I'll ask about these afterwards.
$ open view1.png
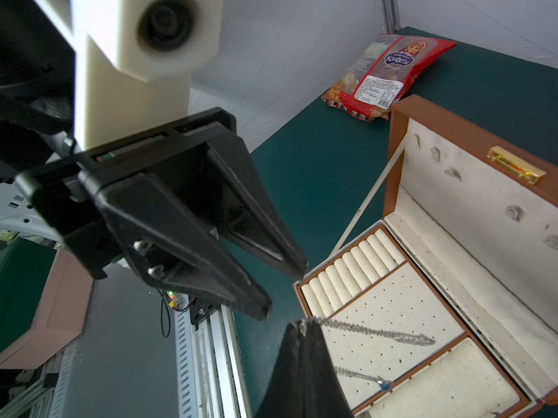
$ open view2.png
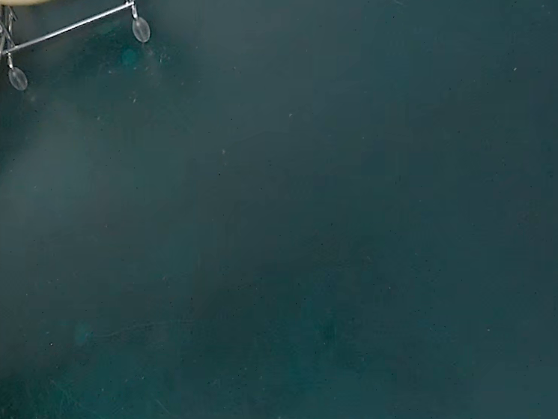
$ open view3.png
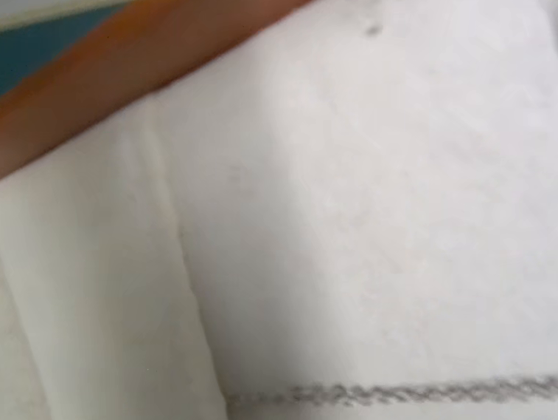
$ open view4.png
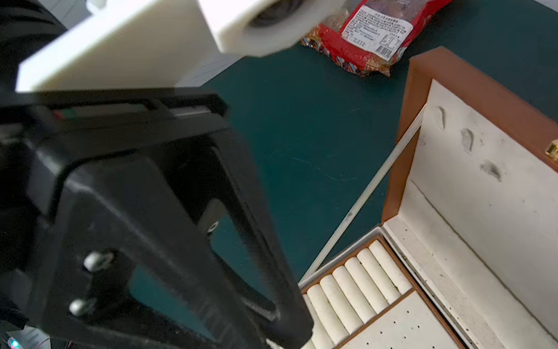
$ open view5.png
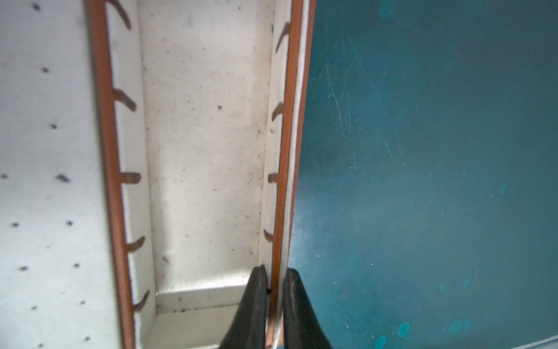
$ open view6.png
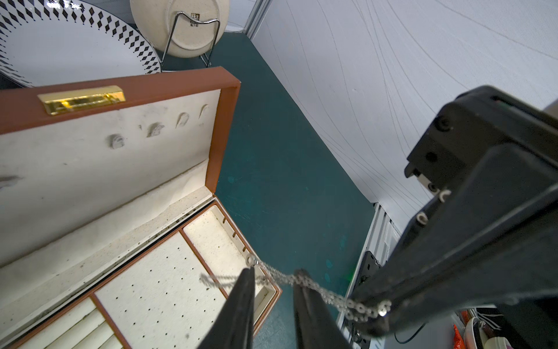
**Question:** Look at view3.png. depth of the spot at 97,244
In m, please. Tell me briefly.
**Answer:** Estimated at 0.103 meters.

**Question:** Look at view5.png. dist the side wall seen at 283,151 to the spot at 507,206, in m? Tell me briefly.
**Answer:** 0.271 meters

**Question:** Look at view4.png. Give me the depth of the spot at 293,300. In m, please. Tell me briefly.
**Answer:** 0.126 meters from the camera.

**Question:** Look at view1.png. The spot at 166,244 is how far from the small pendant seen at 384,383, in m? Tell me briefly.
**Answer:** Roughly 0.279 meters.

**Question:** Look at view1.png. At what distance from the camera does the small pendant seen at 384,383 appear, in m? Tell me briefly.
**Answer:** Close to 0.254 meters.

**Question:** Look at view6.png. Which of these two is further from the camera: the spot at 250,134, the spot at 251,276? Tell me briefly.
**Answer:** The spot at 250,134 sits farther back.

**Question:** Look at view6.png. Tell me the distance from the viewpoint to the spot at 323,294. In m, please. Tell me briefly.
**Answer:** Estimated at 0.078 meters.

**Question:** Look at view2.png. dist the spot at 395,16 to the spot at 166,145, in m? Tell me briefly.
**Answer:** Roughly 0.192 meters.

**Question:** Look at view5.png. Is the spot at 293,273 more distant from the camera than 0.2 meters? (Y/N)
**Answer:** N

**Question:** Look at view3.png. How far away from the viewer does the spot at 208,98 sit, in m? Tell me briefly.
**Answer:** Roughly 0.092 meters from the viewpoint.

